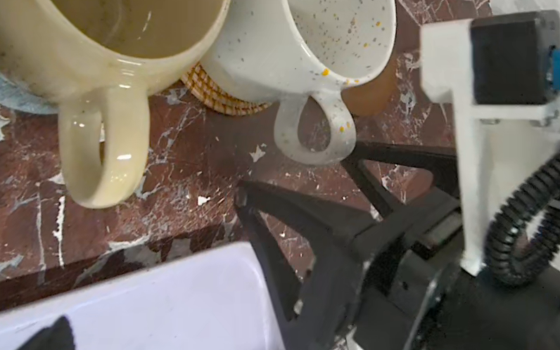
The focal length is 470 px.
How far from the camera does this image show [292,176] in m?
0.34

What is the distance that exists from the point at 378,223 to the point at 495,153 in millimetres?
50

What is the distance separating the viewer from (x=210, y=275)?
0.29 metres

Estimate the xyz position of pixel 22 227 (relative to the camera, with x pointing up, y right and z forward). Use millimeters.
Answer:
(-20, -118, 232)

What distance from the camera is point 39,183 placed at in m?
0.24

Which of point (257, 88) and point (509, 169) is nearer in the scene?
point (509, 169)

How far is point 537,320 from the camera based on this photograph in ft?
0.58

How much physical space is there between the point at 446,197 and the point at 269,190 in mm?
78

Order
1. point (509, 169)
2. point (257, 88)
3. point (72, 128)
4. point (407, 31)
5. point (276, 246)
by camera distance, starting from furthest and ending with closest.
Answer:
point (407, 31) → point (257, 88) → point (276, 246) → point (72, 128) → point (509, 169)

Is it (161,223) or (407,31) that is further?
(407,31)

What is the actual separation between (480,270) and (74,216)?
0.19 meters

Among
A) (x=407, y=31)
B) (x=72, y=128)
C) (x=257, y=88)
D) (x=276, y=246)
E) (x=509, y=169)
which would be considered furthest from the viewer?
(x=407, y=31)

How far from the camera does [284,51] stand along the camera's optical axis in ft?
0.72

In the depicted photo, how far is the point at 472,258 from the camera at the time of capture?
188mm

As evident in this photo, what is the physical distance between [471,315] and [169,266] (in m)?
0.15

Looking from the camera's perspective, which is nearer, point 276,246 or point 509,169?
point 509,169

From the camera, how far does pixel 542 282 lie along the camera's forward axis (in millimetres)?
185

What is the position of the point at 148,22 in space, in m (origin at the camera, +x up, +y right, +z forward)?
(0.070, -0.064, 0.225)

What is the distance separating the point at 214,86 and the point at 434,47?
6.09 inches

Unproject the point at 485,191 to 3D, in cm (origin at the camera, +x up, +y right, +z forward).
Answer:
(-0.5, 7.7, 17.9)

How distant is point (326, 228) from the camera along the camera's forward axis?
18.2 cm

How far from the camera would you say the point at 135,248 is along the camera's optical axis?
268 millimetres

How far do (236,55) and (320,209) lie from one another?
0.10 meters
